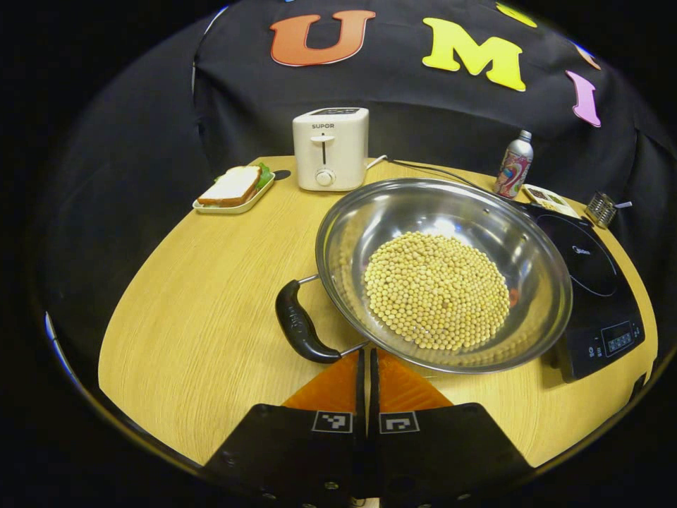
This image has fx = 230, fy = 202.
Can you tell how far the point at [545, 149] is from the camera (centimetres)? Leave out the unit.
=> 40.3
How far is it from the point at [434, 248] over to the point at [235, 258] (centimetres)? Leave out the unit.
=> 25.5
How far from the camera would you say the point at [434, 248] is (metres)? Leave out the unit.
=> 0.251
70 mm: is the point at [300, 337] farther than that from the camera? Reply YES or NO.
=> YES
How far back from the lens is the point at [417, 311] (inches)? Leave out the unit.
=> 7.8
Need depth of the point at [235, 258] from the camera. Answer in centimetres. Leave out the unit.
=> 28.1
